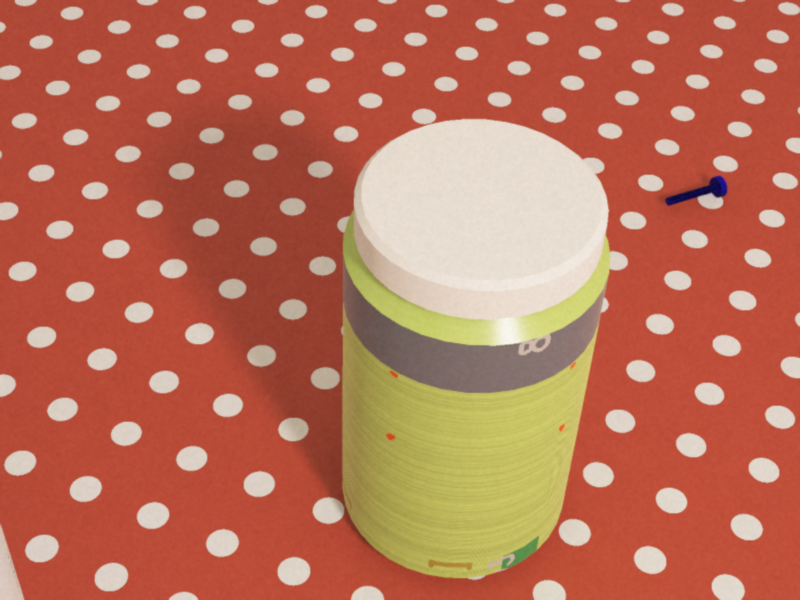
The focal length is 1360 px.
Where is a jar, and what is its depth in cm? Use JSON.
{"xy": [467, 341], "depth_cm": 37.1}
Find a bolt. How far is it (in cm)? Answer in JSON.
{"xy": [713, 188], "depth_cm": 59.6}
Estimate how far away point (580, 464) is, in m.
0.50
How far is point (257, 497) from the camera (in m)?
0.48
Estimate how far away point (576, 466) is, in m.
0.50
